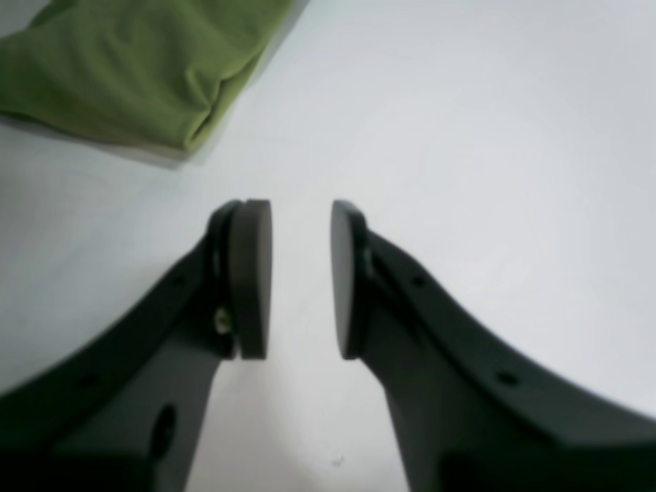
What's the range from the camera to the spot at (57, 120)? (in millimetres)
About 224mm.
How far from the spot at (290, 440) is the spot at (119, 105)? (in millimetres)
About 199mm.
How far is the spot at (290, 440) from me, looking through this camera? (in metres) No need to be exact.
About 0.14m.
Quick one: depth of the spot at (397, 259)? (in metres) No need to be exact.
About 0.09m.
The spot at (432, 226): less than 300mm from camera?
Yes.
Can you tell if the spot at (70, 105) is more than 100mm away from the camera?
Yes.
